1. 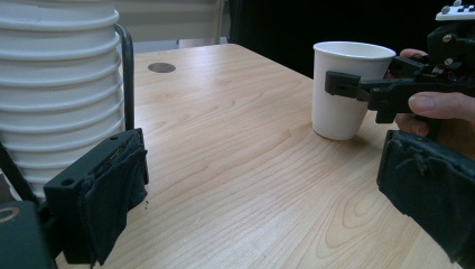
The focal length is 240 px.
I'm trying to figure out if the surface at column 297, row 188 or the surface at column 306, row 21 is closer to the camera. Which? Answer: The surface at column 297, row 188.
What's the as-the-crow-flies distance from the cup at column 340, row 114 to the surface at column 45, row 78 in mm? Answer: 288 mm.
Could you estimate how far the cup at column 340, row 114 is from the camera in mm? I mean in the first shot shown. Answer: 302 mm.
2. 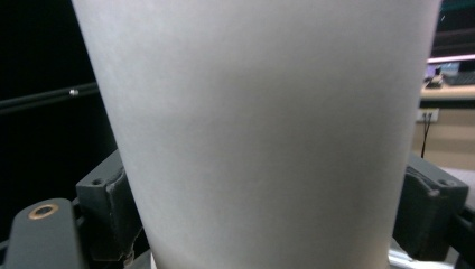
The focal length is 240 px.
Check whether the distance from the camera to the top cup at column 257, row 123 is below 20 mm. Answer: No.
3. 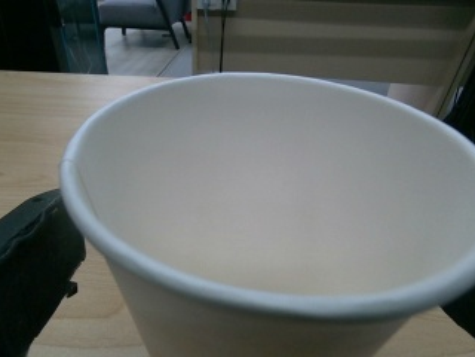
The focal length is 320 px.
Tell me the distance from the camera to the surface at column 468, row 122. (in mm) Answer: 1221 mm.
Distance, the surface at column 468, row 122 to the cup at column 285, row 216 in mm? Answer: 1393 mm.
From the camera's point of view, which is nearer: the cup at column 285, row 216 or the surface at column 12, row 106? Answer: The cup at column 285, row 216.
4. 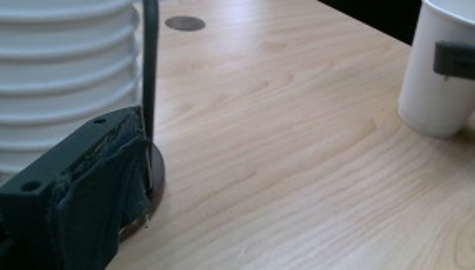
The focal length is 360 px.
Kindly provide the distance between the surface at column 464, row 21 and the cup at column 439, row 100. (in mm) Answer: 73 mm.
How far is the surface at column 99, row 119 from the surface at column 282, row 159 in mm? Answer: 195 mm.
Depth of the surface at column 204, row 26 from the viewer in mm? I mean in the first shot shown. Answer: 1820 mm.
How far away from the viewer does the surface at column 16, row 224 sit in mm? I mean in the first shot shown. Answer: 53 mm.
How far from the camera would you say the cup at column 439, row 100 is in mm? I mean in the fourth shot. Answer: 285 mm.
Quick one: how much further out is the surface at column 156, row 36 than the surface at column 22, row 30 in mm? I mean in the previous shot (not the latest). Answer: 2374 mm.
